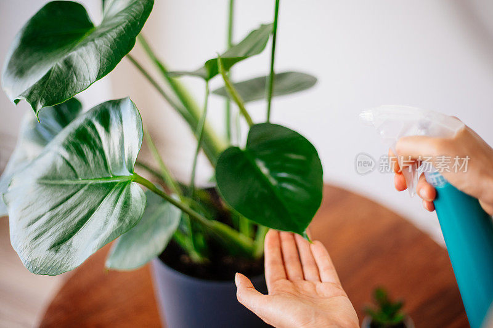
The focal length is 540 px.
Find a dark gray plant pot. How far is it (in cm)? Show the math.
Pixel: (200, 300)
Endpoints: (154, 289), (269, 326)
Apparent size = √((269 − 154)² + (326 − 289)²) = 121 px
Physical size ≈ 14.9 cm
Distance from the camera = focal length × physical size ÷ apparent size = 540 × 14.9 ÷ 121 = 66.5 cm
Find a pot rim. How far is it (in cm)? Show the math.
Pixel: (198, 279)
Endpoints: (152, 263), (263, 278)
Apparent size = √((263 − 152)² + (278 − 263)²) = 112 px
Physical size ≈ 13.7 cm
Distance from the camera = focal length × physical size ÷ apparent size = 540 × 13.7 ÷ 112 = 66.1 cm
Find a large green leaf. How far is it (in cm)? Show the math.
Pixel: (77, 190)
Endpoints: (27, 268), (133, 104)
Apparent size = √((133 − 27)² + (268 − 104)²) = 195 px
Physical size ≈ 19.9 cm
Distance from the camera = focal length × physical size ÷ apparent size = 540 × 19.9 ÷ 195 = 55.1 cm
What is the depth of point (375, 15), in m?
0.989
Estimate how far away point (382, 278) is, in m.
0.861
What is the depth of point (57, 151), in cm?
57.7
